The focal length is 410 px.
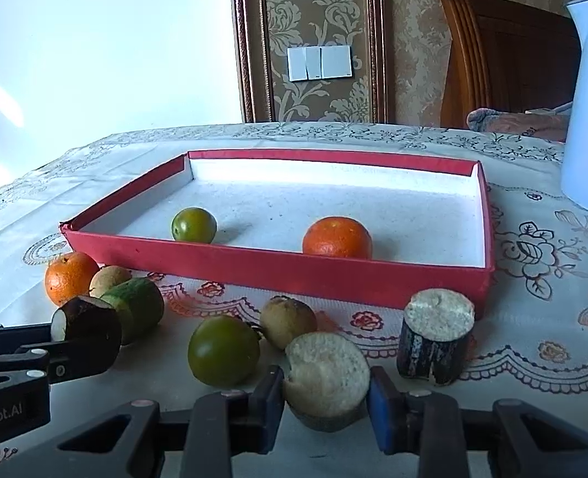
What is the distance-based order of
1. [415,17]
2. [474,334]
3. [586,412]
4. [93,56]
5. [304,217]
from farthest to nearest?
[415,17] > [93,56] > [304,217] > [474,334] > [586,412]

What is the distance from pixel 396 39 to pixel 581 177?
93.7 cm

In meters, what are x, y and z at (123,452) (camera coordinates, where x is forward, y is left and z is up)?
(0.063, 0.032, -0.038)

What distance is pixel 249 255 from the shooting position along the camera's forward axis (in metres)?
0.24

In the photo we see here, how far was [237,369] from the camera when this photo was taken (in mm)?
179

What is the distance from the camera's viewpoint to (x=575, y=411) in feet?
0.47

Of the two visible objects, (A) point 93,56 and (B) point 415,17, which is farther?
(B) point 415,17

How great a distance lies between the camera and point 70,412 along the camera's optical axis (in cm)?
17.4

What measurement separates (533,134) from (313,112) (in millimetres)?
591

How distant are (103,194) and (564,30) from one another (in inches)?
66.06

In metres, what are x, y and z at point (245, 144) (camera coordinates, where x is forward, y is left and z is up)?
(0.588, 0.071, 0.138)

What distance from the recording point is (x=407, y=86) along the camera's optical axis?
3.858 ft

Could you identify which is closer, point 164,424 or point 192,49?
point 164,424

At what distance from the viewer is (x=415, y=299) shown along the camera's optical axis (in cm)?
18.5

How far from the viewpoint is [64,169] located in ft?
2.16

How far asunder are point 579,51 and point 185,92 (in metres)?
1.50

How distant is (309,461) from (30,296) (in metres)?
0.26

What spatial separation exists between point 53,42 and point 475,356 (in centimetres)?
111.8

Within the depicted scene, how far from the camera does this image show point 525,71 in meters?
1.16

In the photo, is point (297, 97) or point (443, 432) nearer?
point (443, 432)

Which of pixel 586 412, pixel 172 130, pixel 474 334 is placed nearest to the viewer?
pixel 586 412

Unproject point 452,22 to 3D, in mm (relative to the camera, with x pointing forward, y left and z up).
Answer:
(1067, -467, 677)

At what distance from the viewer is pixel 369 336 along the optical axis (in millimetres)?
210
